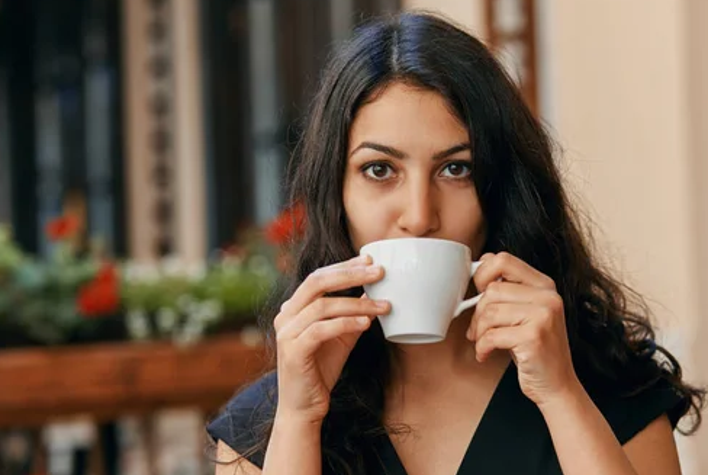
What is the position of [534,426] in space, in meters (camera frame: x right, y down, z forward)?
(0.17, 0.18, 1.30)

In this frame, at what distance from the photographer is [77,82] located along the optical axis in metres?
8.67

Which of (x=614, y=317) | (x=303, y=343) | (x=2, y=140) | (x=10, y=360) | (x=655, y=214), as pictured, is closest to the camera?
(x=303, y=343)

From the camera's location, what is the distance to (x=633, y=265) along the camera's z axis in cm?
355

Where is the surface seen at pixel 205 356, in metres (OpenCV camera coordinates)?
(-0.34, 0.27, 3.16)

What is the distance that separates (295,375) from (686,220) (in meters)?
2.40

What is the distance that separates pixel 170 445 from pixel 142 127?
202cm

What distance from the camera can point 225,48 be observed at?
22.7 feet

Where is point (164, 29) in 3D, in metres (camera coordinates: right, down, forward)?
(-1.04, -1.14, 7.58)

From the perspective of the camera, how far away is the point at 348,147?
126 centimetres

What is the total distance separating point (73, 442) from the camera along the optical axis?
5.09 metres

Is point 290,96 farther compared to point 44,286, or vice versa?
point 290,96

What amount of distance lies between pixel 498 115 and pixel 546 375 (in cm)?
24

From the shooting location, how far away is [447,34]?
1.28 metres

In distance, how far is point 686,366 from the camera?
3.41 metres

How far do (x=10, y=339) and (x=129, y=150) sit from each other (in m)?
4.88

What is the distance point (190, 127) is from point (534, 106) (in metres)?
3.57

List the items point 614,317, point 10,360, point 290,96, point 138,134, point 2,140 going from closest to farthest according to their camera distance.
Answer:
1. point 614,317
2. point 10,360
3. point 290,96
4. point 138,134
5. point 2,140

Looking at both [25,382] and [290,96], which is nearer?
[25,382]

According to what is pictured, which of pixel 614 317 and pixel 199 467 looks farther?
pixel 199 467

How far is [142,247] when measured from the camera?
780 cm

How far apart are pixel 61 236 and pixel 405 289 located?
7.81ft

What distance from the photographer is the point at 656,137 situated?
3540 mm
